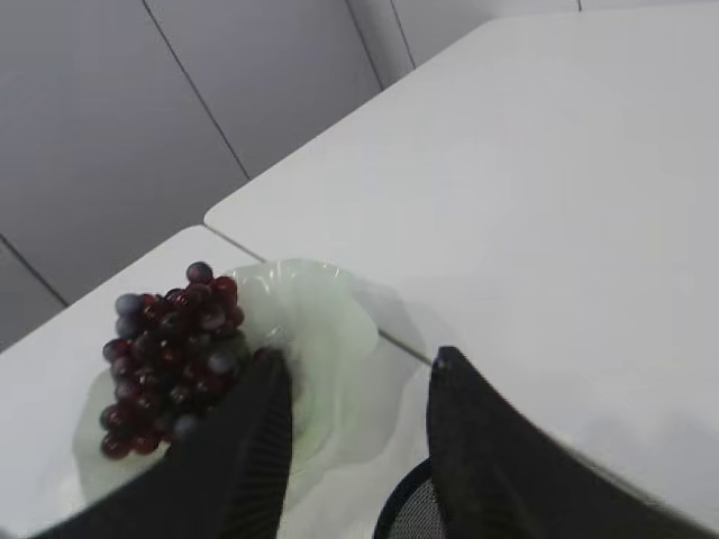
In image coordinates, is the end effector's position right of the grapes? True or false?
True.
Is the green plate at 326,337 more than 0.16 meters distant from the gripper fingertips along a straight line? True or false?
True.
